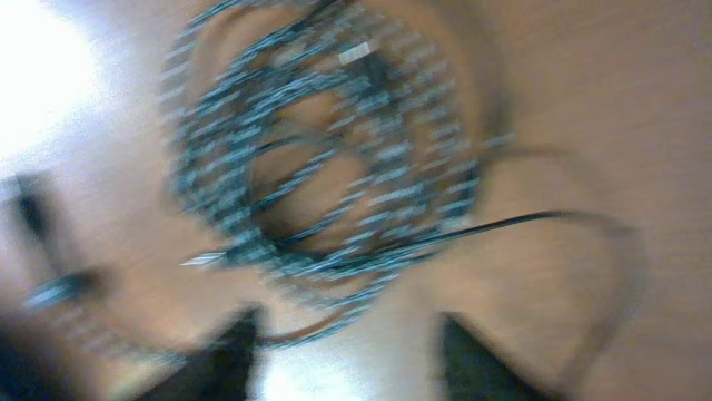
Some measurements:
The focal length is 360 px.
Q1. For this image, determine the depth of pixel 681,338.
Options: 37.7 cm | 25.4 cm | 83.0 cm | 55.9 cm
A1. 25.4 cm

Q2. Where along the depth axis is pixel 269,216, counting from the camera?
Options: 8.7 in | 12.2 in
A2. 8.7 in

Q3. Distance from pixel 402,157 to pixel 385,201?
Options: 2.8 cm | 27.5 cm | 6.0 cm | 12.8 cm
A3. 2.8 cm

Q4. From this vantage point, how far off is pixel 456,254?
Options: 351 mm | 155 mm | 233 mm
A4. 233 mm

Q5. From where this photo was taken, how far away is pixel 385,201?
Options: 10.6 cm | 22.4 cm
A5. 22.4 cm

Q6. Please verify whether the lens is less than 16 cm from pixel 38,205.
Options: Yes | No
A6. No

